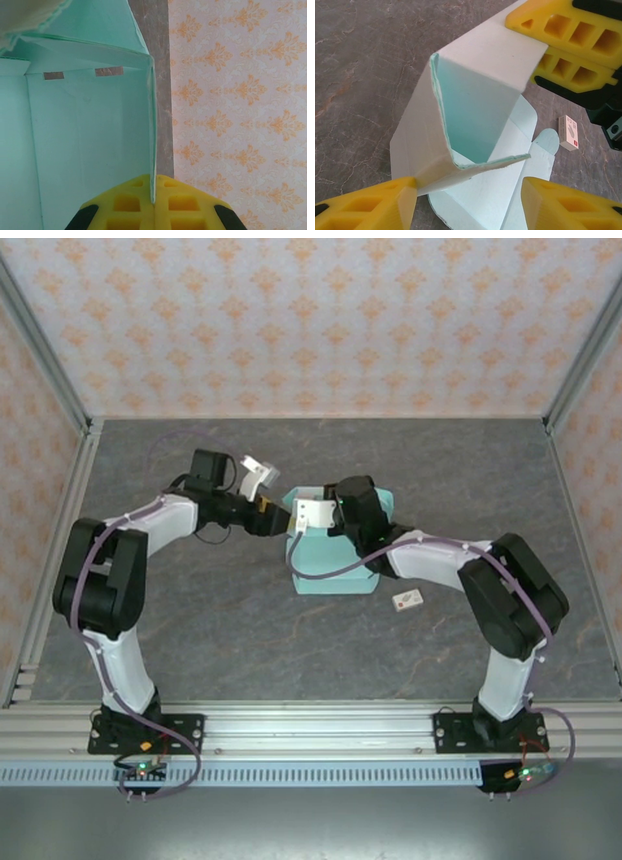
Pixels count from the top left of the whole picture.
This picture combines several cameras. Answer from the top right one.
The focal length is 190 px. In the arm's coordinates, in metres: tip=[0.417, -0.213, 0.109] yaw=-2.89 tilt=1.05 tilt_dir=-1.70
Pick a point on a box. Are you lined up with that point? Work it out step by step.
Box: pixel (478, 110)
Where the gripper would land, going straight down: (411, 197)
Gap right in the picture ≈ -0.011 m (measured parallel to the ground, though from here the point appears right of the landing spot)
Gap up in the picture ≈ 0.027 m
Picture right, in the arm's axes = (cos(yaw), sin(yaw)) = (cos(-2.89), sin(-2.89)) = (-0.969, -0.249)
Picture up, in the arm's axes = (-sin(yaw), cos(yaw)) = (0.249, -0.969)
Move = gap right * picture right + gap up * picture up = -0.011 * (-0.969, -0.249) + 0.027 * (0.249, -0.969) = (0.017, -0.023) m
New position = tip + move = (0.417, -0.213) + (0.017, -0.023) = (0.434, -0.236) m
Distance to move = sqrt(0.017^2 + (-0.023)^2) = 0.029 m
Lined up (within 0.02 m)? 0.029 >= 0.02, so no
